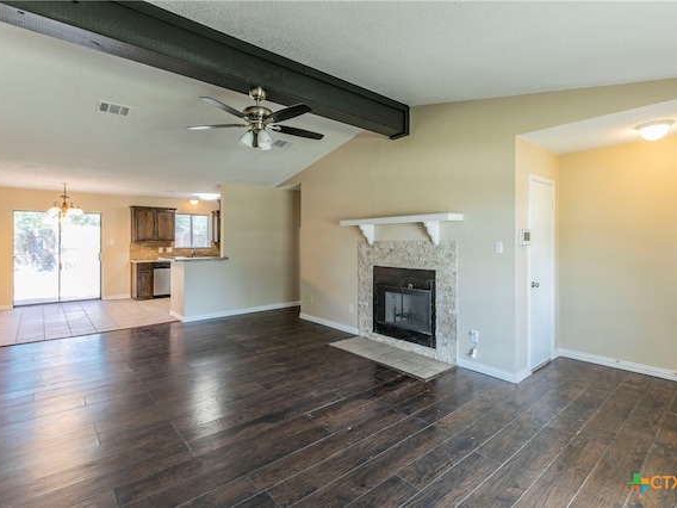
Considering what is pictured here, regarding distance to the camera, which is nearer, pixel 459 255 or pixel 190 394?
pixel 190 394

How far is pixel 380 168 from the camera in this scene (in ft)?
16.2

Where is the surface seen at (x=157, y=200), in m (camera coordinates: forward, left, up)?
(9.28, 4.70, 1.38)

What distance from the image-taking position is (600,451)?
2.31 meters

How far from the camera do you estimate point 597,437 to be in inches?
97.8

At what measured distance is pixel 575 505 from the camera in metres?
1.85

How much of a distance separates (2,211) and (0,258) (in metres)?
0.98

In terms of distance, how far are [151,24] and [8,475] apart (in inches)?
118

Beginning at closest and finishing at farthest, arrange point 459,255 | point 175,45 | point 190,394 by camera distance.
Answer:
point 175,45, point 190,394, point 459,255

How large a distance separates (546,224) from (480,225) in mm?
927

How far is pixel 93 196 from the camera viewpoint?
28.0ft

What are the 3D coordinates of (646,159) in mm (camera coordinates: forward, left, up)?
(3537, -3218, 987)

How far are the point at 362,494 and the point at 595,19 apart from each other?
9.96ft

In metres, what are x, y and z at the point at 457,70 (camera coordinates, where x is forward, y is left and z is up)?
(2.97, -1.02, 1.57)

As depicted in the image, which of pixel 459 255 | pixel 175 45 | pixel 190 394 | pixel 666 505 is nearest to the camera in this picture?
pixel 666 505

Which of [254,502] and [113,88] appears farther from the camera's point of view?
[113,88]

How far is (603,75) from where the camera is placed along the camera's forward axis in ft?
8.89

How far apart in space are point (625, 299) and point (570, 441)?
2134 millimetres

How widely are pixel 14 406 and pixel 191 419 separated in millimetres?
1612

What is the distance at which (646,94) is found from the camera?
271 centimetres

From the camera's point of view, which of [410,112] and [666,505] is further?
[410,112]

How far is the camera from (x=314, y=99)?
131 inches

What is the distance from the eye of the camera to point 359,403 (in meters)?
3.07
